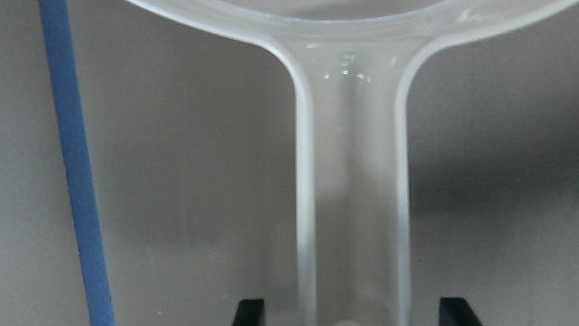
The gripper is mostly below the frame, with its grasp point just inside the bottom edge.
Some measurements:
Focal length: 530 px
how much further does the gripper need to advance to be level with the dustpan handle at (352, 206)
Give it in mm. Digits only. 12
